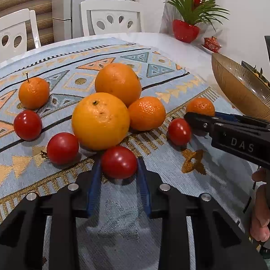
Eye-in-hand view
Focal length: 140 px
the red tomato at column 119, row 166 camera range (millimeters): 107
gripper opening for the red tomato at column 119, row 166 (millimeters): 30
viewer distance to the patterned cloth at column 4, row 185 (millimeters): 98
